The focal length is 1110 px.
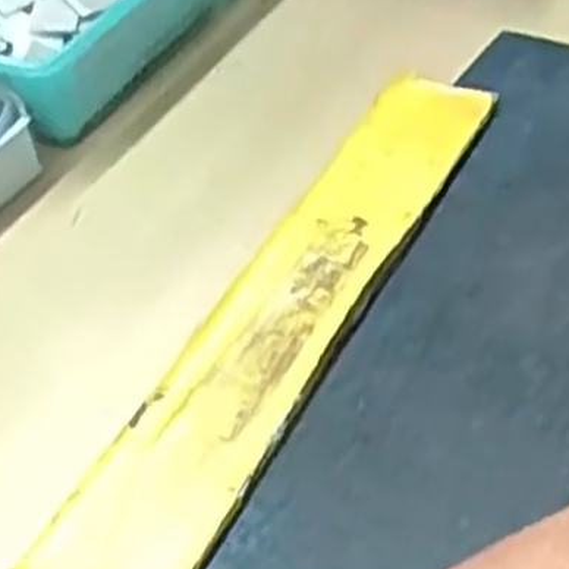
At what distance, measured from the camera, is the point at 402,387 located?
35.5 centimetres

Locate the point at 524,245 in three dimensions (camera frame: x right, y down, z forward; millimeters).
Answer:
(87, -14, 400)

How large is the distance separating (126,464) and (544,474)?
0.125m

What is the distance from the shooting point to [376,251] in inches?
15.80

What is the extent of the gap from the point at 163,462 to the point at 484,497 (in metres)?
0.097

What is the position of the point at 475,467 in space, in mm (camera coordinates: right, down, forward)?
(57, 54, 331)

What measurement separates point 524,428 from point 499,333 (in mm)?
41

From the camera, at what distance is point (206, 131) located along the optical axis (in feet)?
1.709

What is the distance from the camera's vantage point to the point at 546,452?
33.2 centimetres

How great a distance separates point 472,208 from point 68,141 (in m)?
0.197

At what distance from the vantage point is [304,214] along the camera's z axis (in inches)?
16.58

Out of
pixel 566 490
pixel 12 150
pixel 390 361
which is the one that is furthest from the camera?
pixel 12 150

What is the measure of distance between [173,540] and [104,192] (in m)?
0.206

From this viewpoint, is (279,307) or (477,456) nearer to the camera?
(477,456)

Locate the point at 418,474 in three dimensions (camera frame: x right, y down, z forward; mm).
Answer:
(40, 56, 332)

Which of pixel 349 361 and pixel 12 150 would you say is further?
pixel 12 150

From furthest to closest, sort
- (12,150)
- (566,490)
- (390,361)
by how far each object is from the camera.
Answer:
(12,150) > (390,361) > (566,490)

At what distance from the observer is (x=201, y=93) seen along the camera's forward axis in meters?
0.533

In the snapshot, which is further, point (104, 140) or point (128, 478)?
point (104, 140)

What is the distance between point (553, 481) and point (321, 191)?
15.1 cm

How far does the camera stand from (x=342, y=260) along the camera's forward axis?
39.9 cm

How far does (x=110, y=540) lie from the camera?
12.64 inches

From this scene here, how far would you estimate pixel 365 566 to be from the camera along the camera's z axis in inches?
12.19
